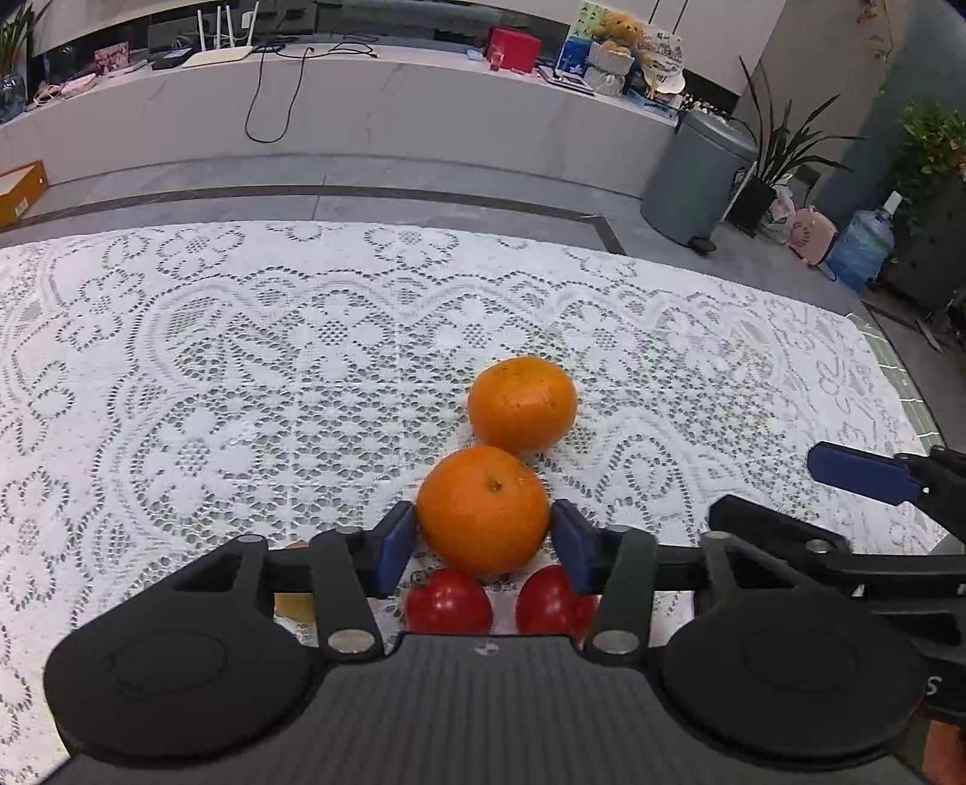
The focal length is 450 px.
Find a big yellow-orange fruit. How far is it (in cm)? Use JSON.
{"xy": [481, 505], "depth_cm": 14.4}
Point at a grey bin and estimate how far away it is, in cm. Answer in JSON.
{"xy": [686, 200], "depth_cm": 117.2}
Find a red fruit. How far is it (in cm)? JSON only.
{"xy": [451, 603], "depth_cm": 13.6}
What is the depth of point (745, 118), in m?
1.315
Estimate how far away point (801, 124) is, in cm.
127.0
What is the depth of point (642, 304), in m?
0.295
